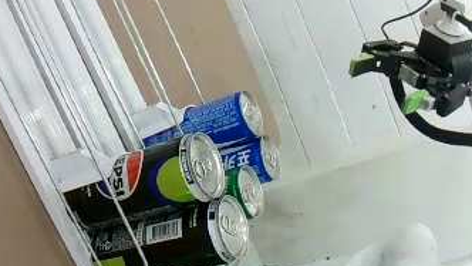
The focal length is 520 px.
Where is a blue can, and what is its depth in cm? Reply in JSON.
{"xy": [232, 118], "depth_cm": 52.2}
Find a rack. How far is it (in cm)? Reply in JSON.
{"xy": [61, 87], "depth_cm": 49.3}
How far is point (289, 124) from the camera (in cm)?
206.1
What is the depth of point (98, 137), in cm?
52.6
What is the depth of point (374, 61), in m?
0.626
